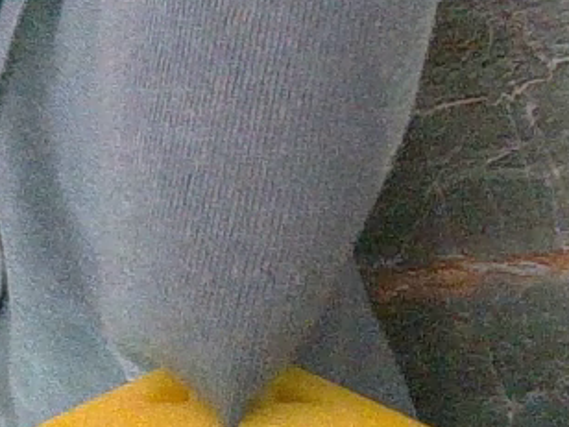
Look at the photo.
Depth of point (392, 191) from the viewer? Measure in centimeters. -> 13.6 cm
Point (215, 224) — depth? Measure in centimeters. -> 8.1 cm
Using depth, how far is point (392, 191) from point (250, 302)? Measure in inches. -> 2.4 in
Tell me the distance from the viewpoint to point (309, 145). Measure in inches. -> 3.1 in
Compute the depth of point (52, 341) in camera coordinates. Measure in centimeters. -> 16.9 cm
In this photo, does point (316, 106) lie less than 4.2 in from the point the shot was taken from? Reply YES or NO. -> YES
